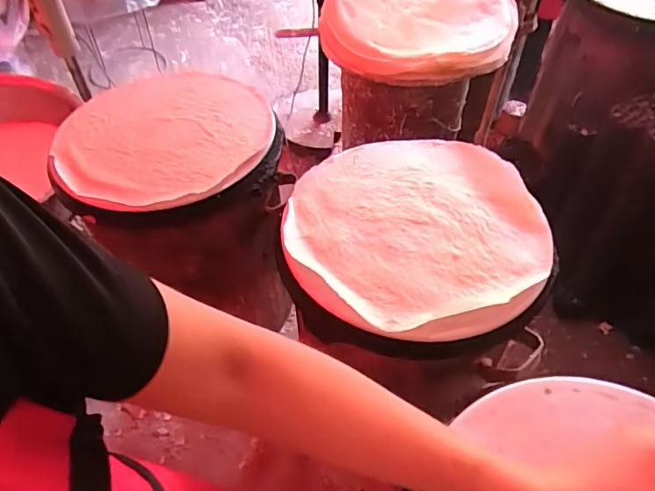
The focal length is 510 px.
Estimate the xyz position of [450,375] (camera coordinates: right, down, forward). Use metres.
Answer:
(0.172, 0.183, 0.717)

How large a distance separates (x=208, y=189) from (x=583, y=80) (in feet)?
3.751

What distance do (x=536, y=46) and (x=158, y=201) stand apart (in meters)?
1.800

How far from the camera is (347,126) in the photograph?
1.175 meters

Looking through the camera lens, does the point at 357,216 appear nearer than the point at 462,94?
Yes

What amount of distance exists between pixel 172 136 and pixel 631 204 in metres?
1.098

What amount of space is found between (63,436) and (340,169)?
625 millimetres

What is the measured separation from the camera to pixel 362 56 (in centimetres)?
98.9

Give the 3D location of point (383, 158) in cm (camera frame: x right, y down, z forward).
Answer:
(9.2, -14.3, 84.7)

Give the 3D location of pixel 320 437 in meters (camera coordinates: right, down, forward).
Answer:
(-0.004, 0.127, 0.340)

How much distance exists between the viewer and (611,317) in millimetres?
1438

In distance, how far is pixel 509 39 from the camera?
3.398 ft

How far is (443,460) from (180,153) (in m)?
0.680

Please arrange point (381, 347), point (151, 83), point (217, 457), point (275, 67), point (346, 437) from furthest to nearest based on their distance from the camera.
point (275, 67) > point (217, 457) > point (151, 83) > point (381, 347) > point (346, 437)

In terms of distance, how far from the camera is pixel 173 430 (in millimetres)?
1426

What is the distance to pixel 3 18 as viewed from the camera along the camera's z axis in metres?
2.046

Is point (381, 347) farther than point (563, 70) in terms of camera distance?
No

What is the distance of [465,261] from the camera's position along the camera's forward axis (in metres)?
0.690

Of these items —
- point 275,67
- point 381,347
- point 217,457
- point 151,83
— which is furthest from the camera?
point 275,67

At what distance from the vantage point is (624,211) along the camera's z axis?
4.248ft

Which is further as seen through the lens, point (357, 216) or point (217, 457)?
point (217, 457)

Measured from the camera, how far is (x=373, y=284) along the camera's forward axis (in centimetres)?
67.1

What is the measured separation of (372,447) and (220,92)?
31.19 inches
